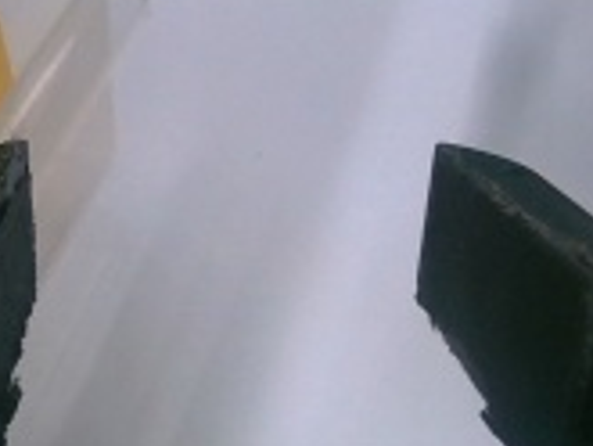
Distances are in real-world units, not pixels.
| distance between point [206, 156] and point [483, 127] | 10.3 cm |
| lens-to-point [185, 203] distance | 26.7 cm |
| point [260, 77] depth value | 30.1 cm |
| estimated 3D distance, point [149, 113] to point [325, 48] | 7.7 cm |
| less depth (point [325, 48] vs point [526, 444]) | Point [526, 444] |
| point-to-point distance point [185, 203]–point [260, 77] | 6.5 cm |
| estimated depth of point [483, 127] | 30.0 cm |
